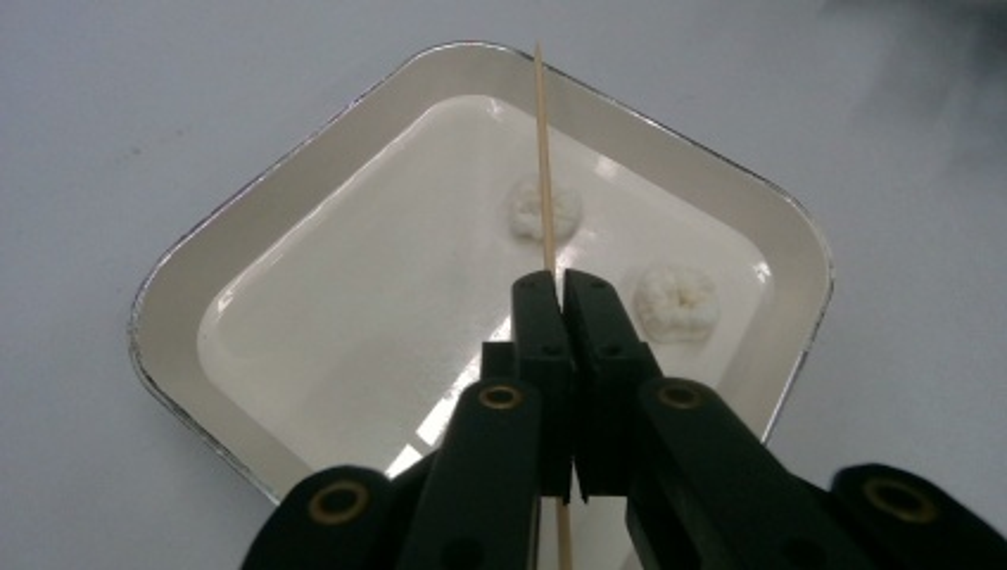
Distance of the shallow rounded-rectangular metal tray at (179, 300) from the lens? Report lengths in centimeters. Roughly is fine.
14 cm from the camera.
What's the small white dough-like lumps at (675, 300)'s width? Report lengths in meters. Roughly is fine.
0.02 m
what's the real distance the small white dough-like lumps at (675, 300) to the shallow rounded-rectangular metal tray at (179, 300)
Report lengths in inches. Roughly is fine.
I'd say 5 in.
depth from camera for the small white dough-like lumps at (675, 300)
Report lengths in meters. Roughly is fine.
0.15 m, roughly.
